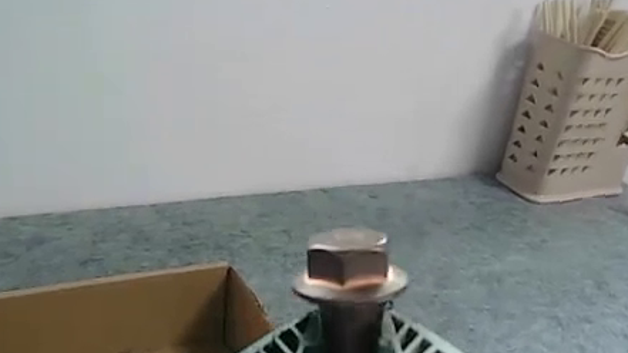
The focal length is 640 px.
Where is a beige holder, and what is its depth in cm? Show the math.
Location: (587, 103)
Opposite edges: (565, 200), (602, 52)
Apparent size = √((602 − 565)² + (200 − 52)²) = 153 px
Actual size ≈ 15.7 cm
Depth = focal length × actual size ÷ apparent size = 640 × 15.7 ÷ 153 = 65.7 cm
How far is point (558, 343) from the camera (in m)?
0.45
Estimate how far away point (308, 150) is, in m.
0.57
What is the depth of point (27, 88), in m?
0.42
